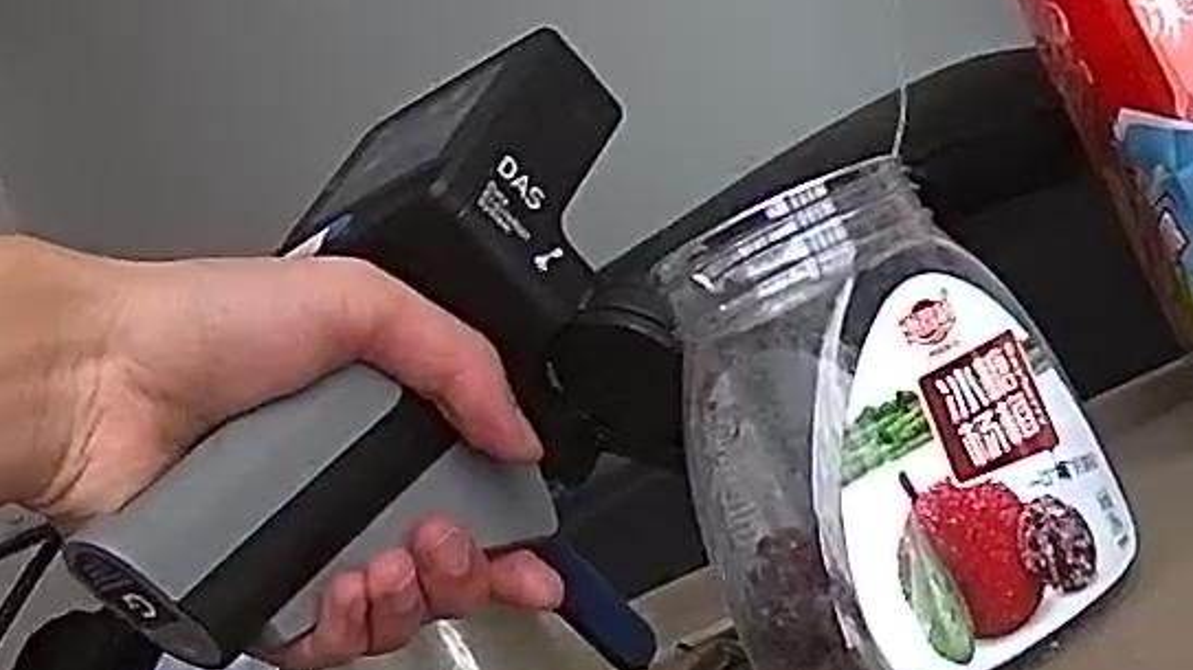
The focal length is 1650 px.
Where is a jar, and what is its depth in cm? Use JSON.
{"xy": [908, 501], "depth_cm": 31.7}
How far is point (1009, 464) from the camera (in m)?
0.331
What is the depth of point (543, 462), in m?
0.418
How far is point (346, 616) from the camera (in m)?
0.367
